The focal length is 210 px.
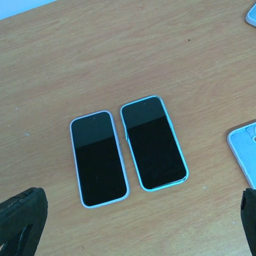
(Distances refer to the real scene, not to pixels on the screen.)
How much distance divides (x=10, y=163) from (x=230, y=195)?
36.6 centimetres

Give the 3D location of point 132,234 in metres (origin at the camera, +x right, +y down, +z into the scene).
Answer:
(0.006, 0.155, 0.304)

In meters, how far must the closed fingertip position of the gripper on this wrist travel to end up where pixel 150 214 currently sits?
0.236

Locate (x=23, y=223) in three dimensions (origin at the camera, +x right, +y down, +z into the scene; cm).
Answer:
(-3.9, 3.6, 8.1)

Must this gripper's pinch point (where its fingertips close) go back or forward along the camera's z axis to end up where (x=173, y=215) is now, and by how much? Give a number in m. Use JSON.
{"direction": "forward", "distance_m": 0.208}

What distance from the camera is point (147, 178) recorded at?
1.044 feet

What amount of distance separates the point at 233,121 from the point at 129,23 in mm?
290

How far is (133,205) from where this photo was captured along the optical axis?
317 millimetres

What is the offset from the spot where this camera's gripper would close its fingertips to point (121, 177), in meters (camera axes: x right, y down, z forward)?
(-0.016, 0.043, 0.227)

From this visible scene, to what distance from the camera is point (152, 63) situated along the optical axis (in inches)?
15.59

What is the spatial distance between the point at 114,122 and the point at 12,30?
0.337 meters

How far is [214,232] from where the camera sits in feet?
0.942

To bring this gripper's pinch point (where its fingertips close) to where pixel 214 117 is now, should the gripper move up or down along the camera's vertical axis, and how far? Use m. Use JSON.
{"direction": "up", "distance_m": 0.052}

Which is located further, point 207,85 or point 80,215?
point 207,85

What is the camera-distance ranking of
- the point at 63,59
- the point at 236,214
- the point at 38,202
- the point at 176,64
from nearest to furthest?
the point at 38,202 < the point at 236,214 < the point at 176,64 < the point at 63,59

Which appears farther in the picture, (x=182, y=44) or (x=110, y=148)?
(x=182, y=44)

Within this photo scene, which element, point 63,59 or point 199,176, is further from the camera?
point 63,59

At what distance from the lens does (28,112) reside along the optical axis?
0.402 metres

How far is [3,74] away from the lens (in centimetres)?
44.3

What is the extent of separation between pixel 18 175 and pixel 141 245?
0.757 feet

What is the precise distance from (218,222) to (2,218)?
0.298 meters

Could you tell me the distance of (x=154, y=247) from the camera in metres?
0.294

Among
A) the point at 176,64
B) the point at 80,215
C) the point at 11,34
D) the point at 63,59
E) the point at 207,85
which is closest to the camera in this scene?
the point at 80,215

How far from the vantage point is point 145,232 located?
0.990ft

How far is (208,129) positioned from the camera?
33.6cm

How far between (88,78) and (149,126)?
158 millimetres

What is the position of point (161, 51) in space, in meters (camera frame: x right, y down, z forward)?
(0.065, -0.151, 0.402)
